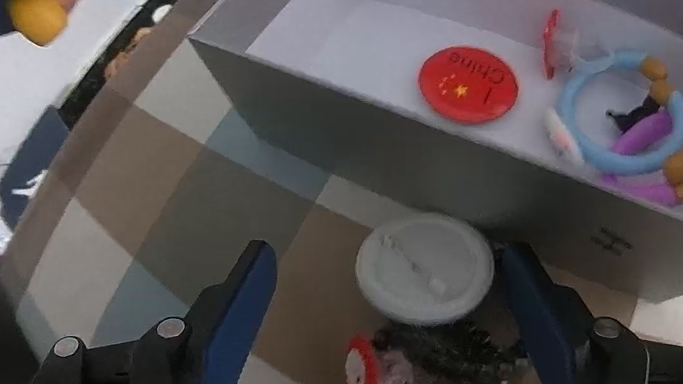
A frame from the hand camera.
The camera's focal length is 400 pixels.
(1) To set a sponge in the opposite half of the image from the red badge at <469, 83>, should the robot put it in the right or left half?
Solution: left
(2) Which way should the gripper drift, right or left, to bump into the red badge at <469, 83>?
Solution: right
